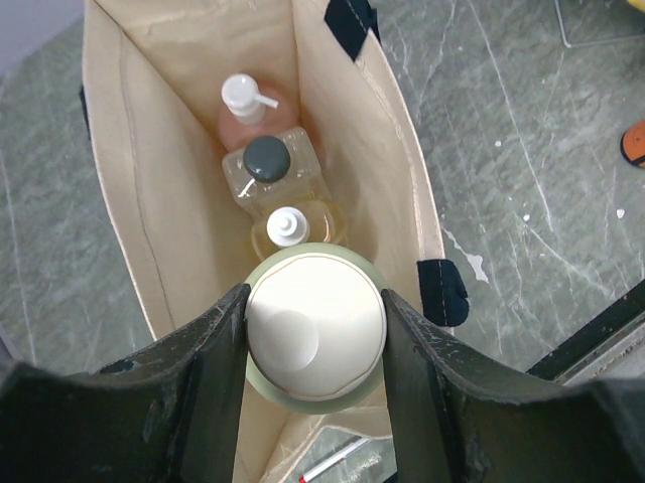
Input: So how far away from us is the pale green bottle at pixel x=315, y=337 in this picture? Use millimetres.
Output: 126 millimeters.
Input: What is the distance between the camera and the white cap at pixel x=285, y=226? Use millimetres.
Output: 287 millimeters.
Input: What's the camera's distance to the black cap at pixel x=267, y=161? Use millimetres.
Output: 300 millimeters.
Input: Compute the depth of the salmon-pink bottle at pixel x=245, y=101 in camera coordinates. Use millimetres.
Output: 320 millimeters.
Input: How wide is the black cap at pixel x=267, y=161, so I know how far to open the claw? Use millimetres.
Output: 35 millimeters.
